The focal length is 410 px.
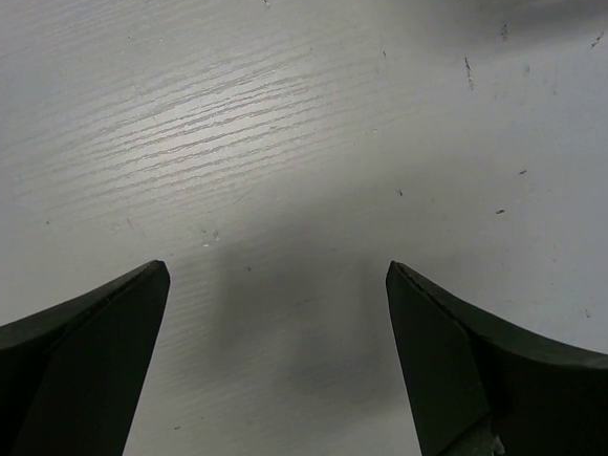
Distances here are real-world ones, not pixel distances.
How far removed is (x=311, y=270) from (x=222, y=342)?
0.057 metres

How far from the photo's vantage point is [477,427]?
0.262 feet

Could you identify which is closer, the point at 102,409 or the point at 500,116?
the point at 102,409

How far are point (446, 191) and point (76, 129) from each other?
0.177 meters

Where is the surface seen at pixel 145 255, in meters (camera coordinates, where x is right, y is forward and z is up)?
(-0.076, 0.194, -0.013)

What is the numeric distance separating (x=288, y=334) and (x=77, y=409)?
0.125 meters

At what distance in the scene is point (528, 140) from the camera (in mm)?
201

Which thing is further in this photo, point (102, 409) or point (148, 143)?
point (148, 143)

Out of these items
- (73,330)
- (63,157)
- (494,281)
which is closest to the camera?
(73,330)

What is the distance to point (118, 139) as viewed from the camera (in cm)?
18.6

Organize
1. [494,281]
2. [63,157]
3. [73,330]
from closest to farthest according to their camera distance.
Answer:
1. [73,330]
2. [63,157]
3. [494,281]

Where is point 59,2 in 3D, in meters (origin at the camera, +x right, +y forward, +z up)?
(-0.108, 0.177, 0.100)

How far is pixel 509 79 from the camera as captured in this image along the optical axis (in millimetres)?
197

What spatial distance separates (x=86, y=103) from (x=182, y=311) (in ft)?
0.351

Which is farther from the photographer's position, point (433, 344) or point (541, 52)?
point (541, 52)

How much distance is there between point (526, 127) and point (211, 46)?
0.508ft

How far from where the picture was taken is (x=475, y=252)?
206 millimetres

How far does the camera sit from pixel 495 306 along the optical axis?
0.211 meters

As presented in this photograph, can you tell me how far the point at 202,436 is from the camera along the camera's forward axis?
20.9 cm

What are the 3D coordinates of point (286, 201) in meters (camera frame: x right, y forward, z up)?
(-0.008, 0.196, 0.013)

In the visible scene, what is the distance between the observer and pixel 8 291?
0.191 meters

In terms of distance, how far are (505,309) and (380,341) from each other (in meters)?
0.067

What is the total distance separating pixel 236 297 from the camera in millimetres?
200
